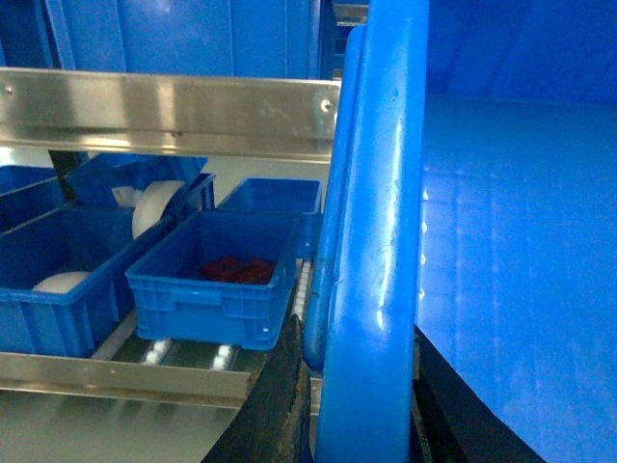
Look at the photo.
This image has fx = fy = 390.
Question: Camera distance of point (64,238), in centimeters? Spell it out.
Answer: one hundred seventeen centimetres

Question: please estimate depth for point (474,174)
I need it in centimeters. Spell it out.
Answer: twenty-six centimetres

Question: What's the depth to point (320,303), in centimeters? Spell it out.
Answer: eight centimetres

